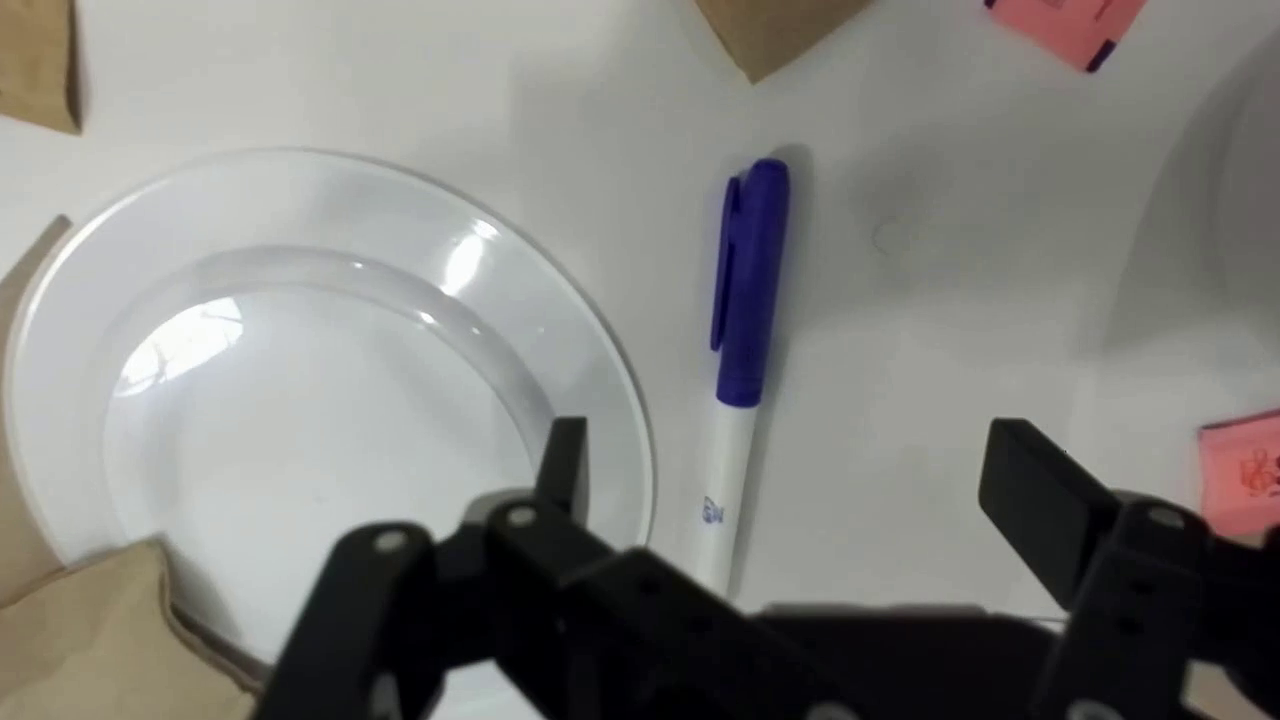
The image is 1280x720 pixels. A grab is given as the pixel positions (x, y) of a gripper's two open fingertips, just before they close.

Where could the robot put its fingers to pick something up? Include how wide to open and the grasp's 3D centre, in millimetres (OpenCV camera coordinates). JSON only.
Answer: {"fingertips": [[671, 384], [798, 394]], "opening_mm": 36, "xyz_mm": [25, 8, 205]}

